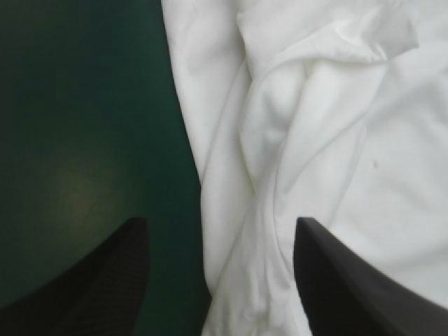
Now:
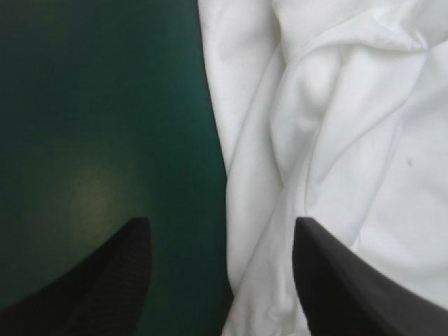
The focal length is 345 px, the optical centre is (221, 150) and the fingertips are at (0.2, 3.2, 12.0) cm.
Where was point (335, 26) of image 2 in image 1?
[298, 41]
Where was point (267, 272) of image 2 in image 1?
[240, 276]
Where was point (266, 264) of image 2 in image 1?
[240, 268]
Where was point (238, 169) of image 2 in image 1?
[211, 177]
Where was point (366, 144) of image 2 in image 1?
[331, 153]
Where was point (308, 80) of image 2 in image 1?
[274, 94]
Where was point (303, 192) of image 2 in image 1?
[271, 202]
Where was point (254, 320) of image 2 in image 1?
[230, 321]
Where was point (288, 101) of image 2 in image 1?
[256, 115]
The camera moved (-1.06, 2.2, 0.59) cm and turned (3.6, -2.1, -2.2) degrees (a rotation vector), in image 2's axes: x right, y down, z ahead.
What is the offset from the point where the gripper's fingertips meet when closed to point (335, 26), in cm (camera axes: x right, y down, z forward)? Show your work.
Match in image 1: (298, 41)
Lens distortion: small
Without the rotation = (298, 41) rotated by (-3.6, 2.1, 2.2) degrees = (314, 67)
Shift in y = 67 - 26 = 41 px
Pixels from centre = 67 - 150 = -83 px
Depth = (focal length * move down - pixels from centre * move ahead) / shift = (345 * 2.2 - (-83) * 0.59) / 41 = (759 - (-48.97)) / 41 = 807.97 / 41 = 19.7 cm
Right of the camera = (x - centre x) * depth / focal length = (335 - 221) * 19.7 / 345 = 6.5 cm
Down from the camera = (y - centre y) * depth / focal length = (26 - 150) * 19.7 / 345 = -7.1 cm
From the fingertips = (right, down, depth) - fingertips = (6.5, -7.1, 19.7) - (0.2, 3.2, 12.0) = (6.3, -10.3, 7.7) cm
Is that point where the fingertips would close? no
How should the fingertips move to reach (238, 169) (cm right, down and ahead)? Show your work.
Match in image 1: (211, 177)
Lens distortion: small
Without the rotation = (211, 177) rotated by (-3.6, 2.1, 2.2) degrees = (222, 199)
Shift in y = 199 - 169 = 30 px
Pixels from centre = 199 - 150 = 49 px
Depth = (focal length * move down - pixels from centre * move ahead) / shift = (345 * 2.2 - 49 * 0.59) / 30 = (759 - 28.91) / 30 = 730.09 / 30 = 24.3 cm
Right of the camera = (x - centre x) * depth / focal length = (238 - 221) * 24.3 / 345 = 1.2 cm
Down from the camera = (y - centre y) * depth / focal length = (169 - 150) * 24.3 / 345 = 1.3 cm
From the fingertips = (right, down, depth) - fingertips = (1.2, 1.3, 24.3) - (0.2, 3.2, 12.0) = (1.0, -1.9, 12.3) cm
Is that point where the fingertips would close? no
